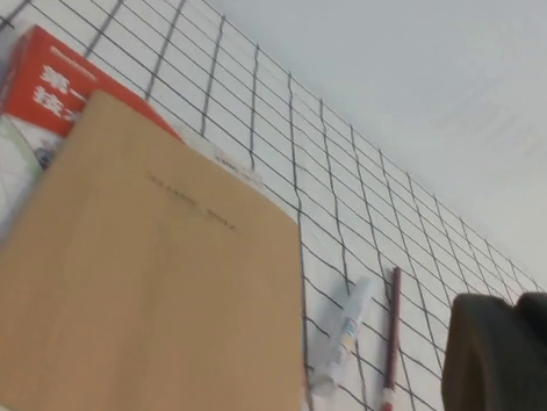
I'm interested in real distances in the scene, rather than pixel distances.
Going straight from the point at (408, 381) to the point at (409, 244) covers 20.9 centimeters.
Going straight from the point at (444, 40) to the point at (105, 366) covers 58.3 centimeters.
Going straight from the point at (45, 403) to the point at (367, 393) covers 24.7 centimeters.
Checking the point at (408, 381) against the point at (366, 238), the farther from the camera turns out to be the point at (366, 238).
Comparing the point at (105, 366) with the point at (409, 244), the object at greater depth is the point at (409, 244).
